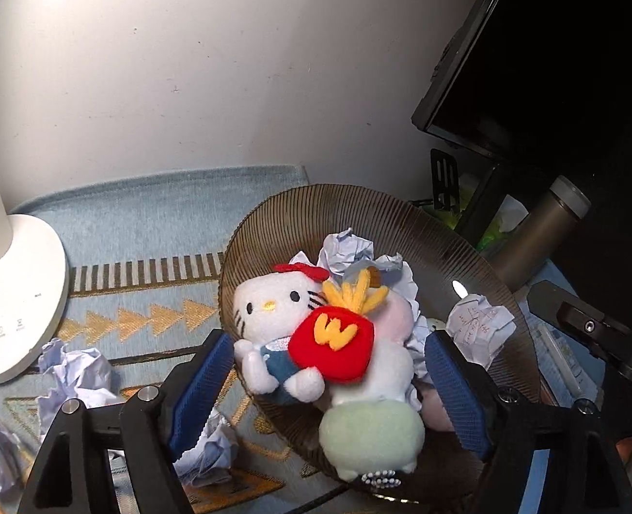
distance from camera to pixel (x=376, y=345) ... 14.6 centimeters
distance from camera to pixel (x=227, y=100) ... 23.1 centimeters
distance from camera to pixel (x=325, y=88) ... 26.3 centimeters
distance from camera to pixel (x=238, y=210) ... 29.5 centimeters
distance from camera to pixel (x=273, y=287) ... 15.9 centimeters
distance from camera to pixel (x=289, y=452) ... 16.3 centimeters
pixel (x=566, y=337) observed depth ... 32.6 centimeters
